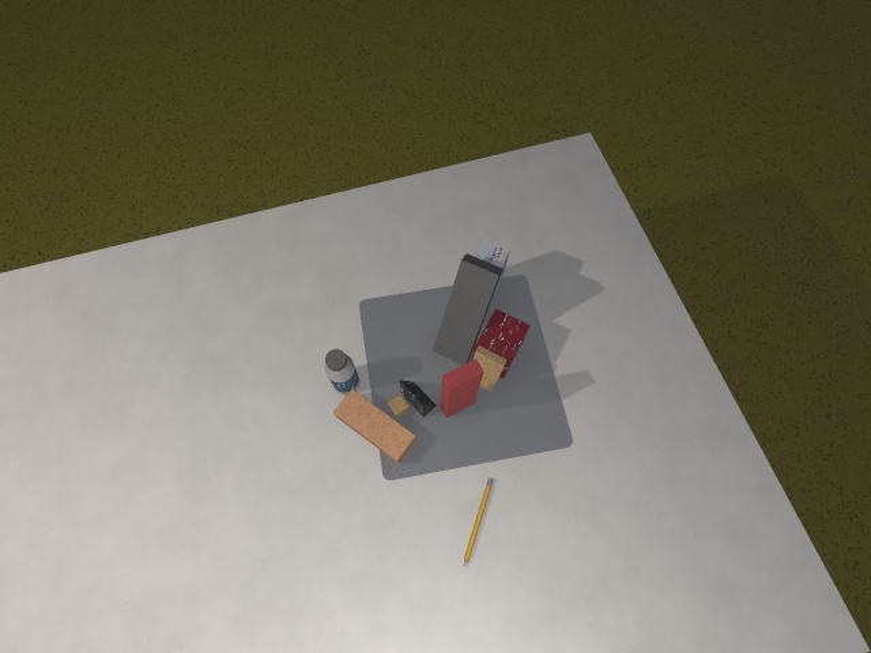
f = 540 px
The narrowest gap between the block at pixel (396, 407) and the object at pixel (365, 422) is 0.8 centimetres.
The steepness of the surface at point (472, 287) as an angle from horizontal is 58 degrees.
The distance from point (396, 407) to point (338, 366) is 12.3 centimetres.
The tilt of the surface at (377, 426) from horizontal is 0 degrees.
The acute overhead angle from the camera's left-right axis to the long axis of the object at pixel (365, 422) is 36 degrees.
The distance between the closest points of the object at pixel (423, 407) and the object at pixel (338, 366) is 7.0 centimetres.
